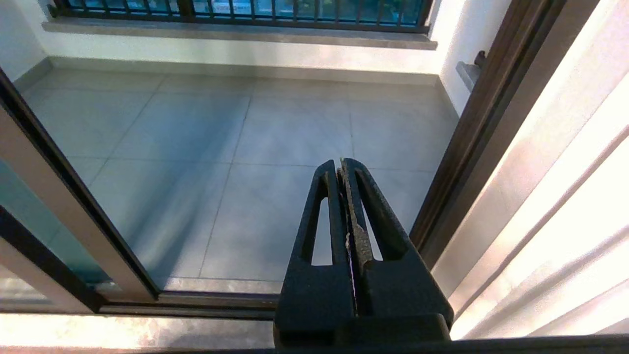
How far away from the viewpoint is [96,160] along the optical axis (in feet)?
4.860

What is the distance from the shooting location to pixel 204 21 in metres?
1.923

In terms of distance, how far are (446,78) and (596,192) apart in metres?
1.756

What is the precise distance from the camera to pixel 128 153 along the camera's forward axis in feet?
4.980

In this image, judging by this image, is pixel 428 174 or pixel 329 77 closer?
pixel 428 174

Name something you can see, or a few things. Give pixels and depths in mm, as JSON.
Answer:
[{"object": "floor track", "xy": [196, 300], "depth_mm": 1037}]

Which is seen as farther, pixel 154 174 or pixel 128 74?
pixel 128 74

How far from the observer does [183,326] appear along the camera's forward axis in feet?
3.184

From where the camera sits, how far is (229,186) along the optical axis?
140.5 cm

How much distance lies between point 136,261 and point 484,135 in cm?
95.7

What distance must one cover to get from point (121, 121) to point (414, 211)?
1.572 metres

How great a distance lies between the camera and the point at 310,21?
1.953 m

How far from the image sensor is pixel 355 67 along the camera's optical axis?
2037mm

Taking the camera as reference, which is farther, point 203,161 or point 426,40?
point 426,40

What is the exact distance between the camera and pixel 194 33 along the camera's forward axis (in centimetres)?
186.9

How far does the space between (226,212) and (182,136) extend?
563 mm

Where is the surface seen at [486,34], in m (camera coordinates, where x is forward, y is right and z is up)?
(1.561, 0.850, 0.726)

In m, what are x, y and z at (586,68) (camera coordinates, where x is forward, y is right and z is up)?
(0.347, 0.301, 0.123)
